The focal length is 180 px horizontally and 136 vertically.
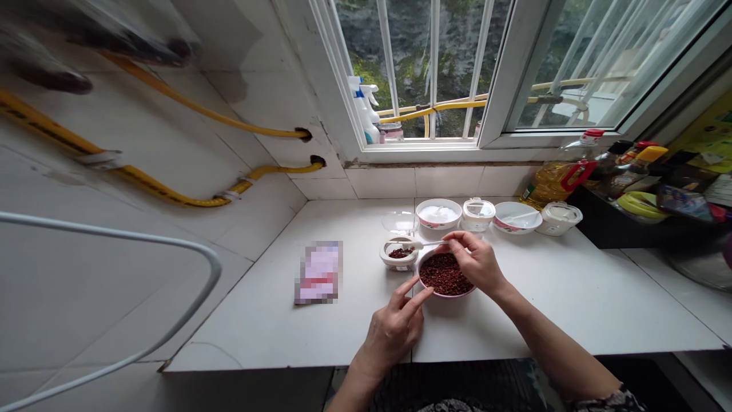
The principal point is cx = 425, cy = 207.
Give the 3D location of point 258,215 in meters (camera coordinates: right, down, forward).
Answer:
(-0.389, 0.025, 0.418)

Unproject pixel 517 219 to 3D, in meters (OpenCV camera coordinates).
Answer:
(0.250, 0.043, 0.491)

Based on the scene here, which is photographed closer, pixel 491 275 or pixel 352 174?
pixel 491 275

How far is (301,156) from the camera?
0.469 m

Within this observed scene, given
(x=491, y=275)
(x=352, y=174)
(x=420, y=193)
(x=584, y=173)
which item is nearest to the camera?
(x=491, y=275)

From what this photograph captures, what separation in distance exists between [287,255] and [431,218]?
0.360 meters

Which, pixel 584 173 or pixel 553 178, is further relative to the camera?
pixel 553 178

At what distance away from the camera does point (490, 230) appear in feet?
1.597

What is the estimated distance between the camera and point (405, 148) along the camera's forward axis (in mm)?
510

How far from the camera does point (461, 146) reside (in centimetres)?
51.9

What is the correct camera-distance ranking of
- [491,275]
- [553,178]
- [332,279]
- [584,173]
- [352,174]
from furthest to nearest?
[352,174] → [553,178] → [584,173] → [332,279] → [491,275]

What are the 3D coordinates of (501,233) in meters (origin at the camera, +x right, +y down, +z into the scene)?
(0.199, 0.091, 0.474)

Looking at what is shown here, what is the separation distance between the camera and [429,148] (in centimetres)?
51.5

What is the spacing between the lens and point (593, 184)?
466 millimetres

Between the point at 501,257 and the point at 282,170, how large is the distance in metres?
0.632

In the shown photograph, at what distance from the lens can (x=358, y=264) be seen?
0.411 metres

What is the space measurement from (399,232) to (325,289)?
19.6 centimetres

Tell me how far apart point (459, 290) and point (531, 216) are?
12.78 inches

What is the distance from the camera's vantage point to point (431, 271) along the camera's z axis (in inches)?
14.27

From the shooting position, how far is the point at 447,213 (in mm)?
467

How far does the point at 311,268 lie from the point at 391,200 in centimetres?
32.6

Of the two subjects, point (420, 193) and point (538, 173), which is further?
point (420, 193)

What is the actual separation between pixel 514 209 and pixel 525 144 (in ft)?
0.795
